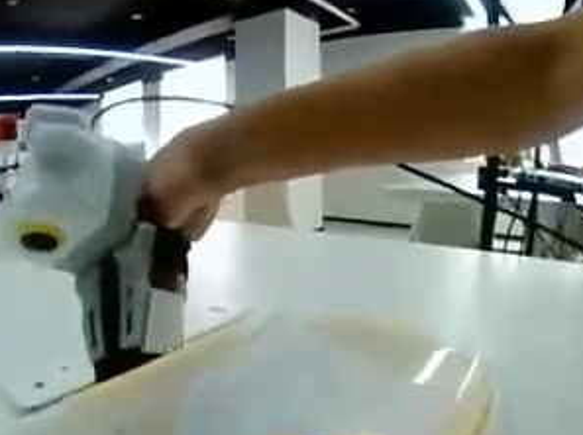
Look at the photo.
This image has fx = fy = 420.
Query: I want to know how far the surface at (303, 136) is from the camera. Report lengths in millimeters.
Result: 228 mm.
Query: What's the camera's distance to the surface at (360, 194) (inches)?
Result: The depth is 210.8 in.
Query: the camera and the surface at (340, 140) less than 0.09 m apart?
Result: nope
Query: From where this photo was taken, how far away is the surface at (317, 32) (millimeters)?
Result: It's 4868 mm away.
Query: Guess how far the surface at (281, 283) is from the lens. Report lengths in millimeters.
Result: 574 mm or so.
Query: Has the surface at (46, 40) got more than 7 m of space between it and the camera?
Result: nope
